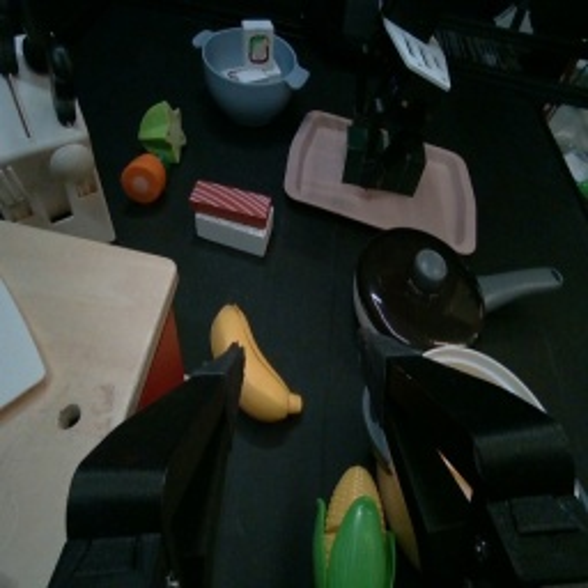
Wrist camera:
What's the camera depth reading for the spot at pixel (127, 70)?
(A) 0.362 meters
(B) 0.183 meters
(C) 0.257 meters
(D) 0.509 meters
(D)
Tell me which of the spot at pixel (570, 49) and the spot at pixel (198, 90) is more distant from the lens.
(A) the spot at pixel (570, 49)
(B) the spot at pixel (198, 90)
(A)
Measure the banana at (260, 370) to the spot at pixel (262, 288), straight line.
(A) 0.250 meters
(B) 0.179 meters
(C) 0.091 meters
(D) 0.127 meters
(C)
